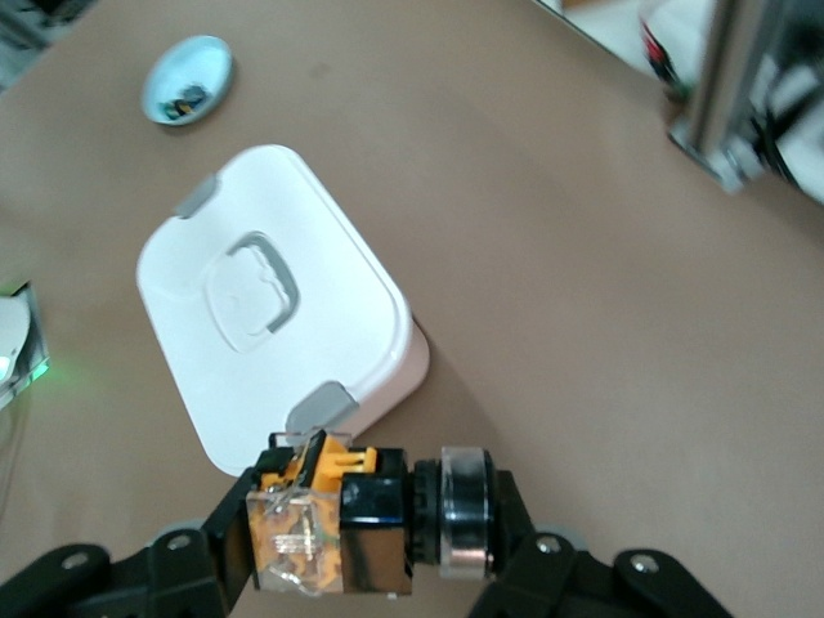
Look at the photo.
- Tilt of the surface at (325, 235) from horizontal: 0°
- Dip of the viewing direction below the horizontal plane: 62°
